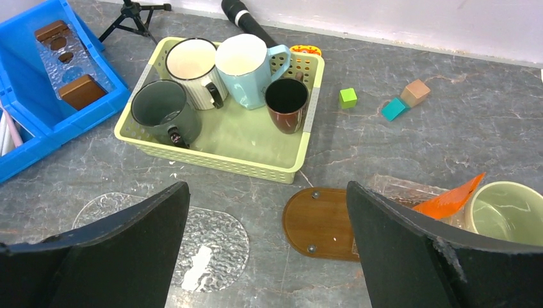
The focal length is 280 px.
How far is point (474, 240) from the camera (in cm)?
7.1
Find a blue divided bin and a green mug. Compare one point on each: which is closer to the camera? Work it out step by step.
Blue divided bin: at (53, 122), depth ≈ 48.6 cm
Green mug: at (172, 133), depth ≈ 41.5 cm
Comparison: 41.5 < 48.6
Answer: green mug
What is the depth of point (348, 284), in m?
0.39
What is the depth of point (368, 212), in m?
0.12
